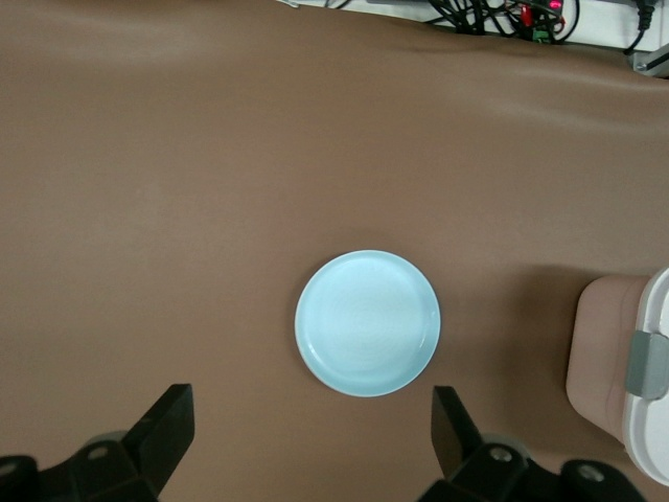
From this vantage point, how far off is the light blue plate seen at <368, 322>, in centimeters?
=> approximately 52.9 centimeters
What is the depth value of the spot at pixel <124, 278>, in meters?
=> approximately 0.506 meters
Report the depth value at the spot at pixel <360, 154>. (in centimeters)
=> approximately 53.7 centimeters
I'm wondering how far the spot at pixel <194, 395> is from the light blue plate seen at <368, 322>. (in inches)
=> approximately 9.4 inches
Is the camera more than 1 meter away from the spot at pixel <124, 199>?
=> no
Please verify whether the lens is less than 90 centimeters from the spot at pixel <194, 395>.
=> yes
